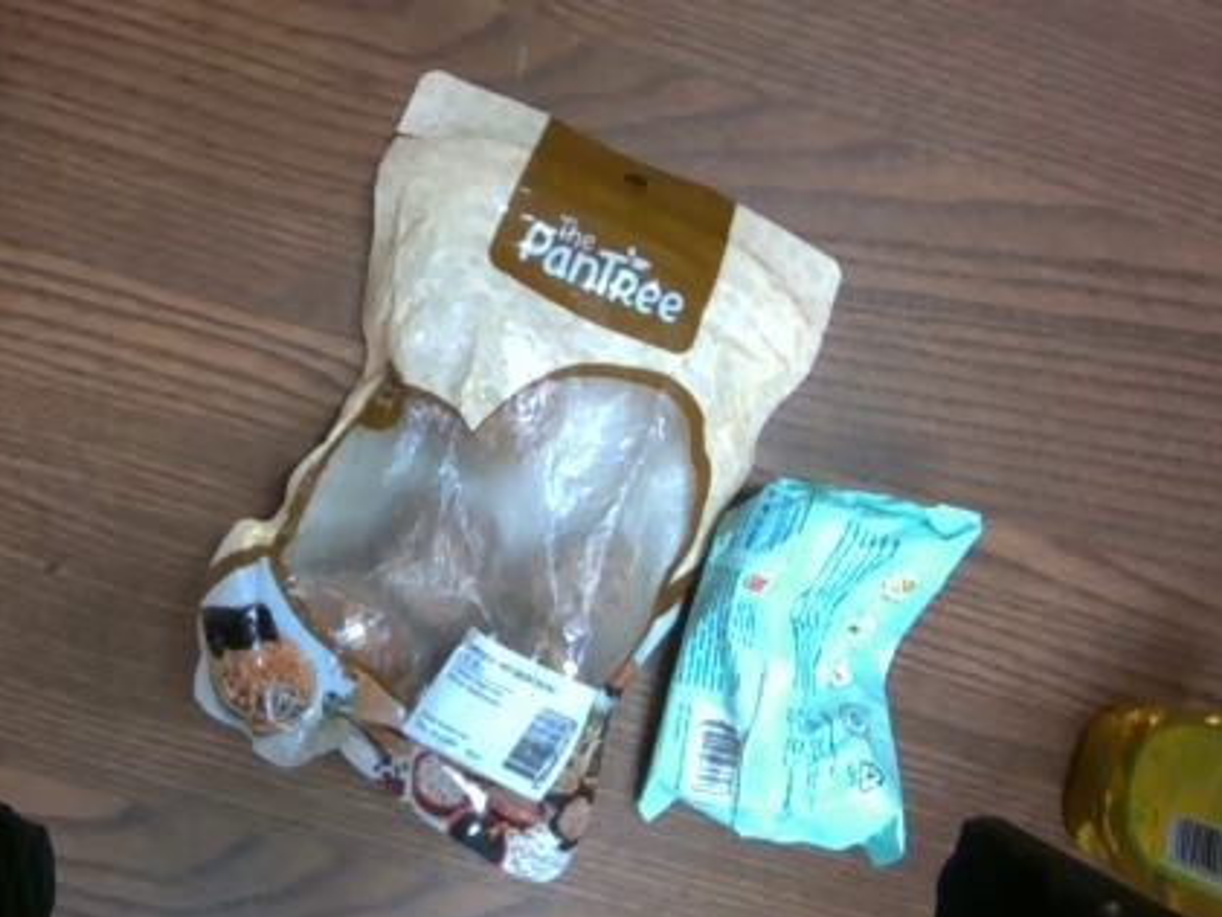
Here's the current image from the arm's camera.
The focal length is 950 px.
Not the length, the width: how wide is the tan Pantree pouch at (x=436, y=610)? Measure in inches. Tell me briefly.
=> Best guess: 4.7in.
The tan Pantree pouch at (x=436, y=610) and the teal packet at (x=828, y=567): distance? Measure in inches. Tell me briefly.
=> Close to 4.7in.
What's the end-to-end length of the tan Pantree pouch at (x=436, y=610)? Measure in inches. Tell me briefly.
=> It's 8.2in long.
